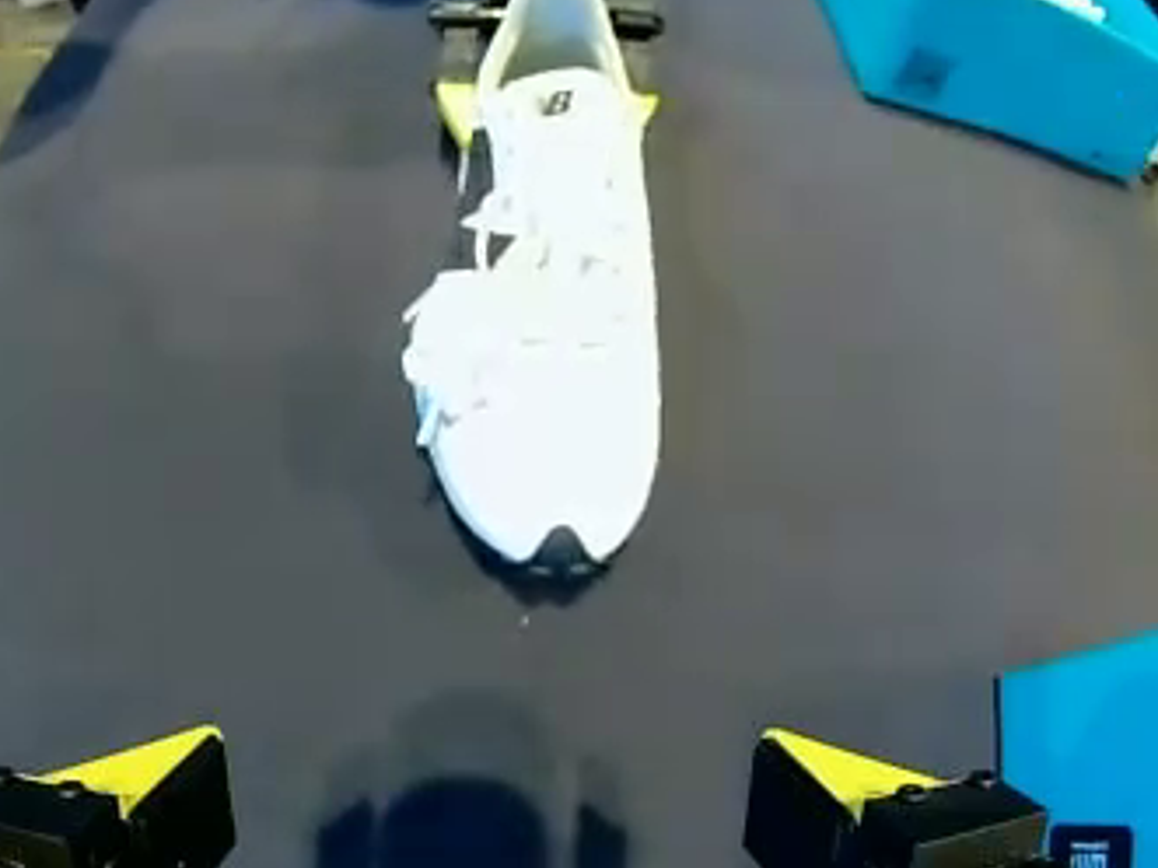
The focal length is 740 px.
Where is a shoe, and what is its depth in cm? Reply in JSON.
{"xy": [533, 365], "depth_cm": 28.9}
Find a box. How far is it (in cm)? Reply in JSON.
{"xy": [946, 36], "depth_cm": 37.2}
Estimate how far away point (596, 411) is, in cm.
28.7
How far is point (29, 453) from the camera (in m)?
0.34
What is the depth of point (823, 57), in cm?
46.0
